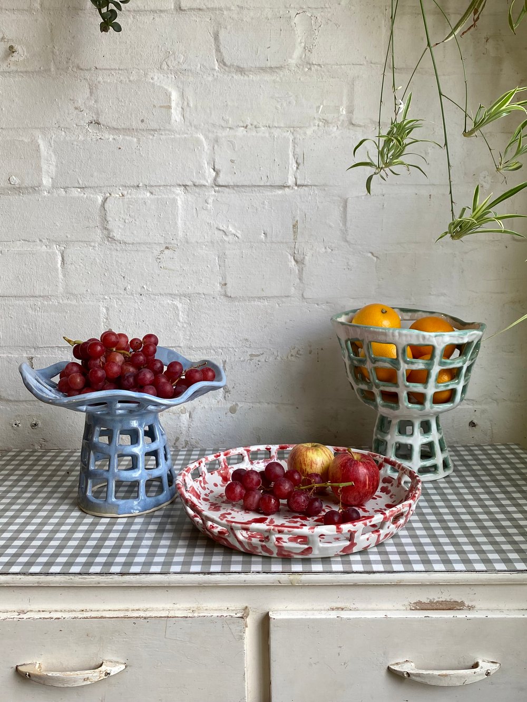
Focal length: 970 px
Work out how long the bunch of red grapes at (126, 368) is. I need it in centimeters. 18.7
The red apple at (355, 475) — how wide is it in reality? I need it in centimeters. 6.9
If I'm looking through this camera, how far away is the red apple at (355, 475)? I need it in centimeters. 118.3
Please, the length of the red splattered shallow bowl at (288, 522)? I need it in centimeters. 27.0
